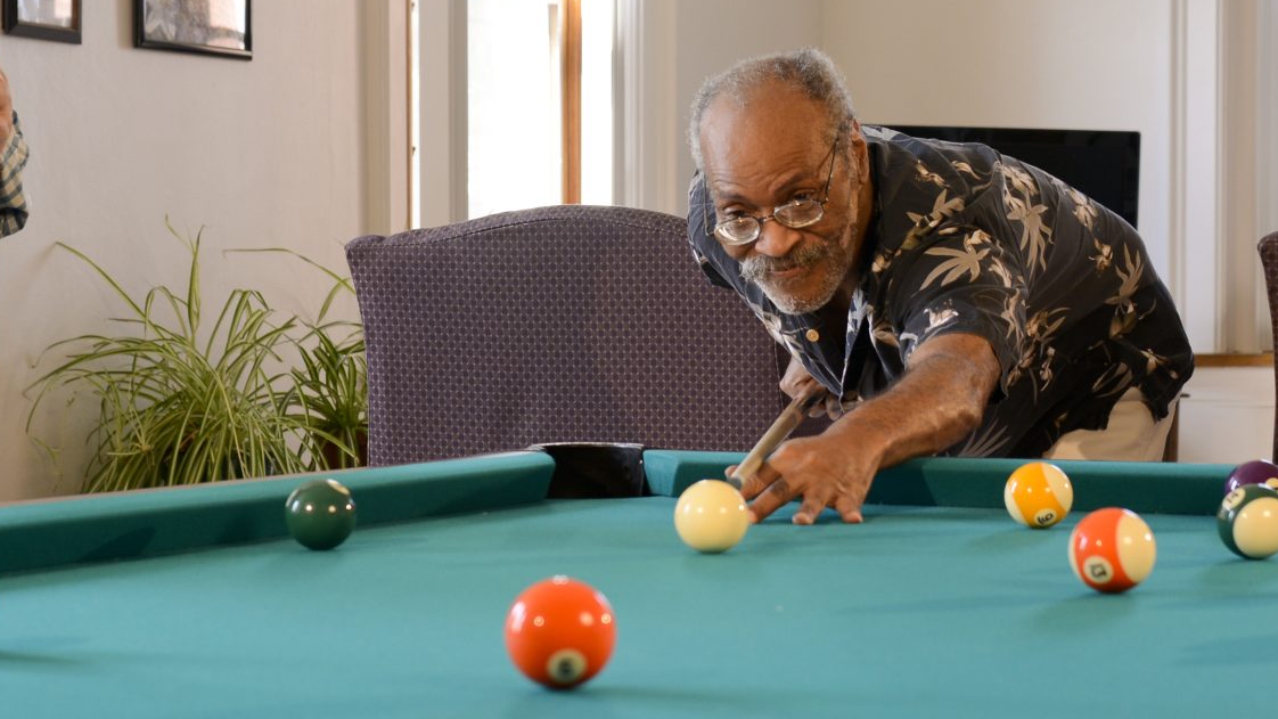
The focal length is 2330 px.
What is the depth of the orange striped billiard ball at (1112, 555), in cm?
181.4
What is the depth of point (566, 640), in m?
1.396
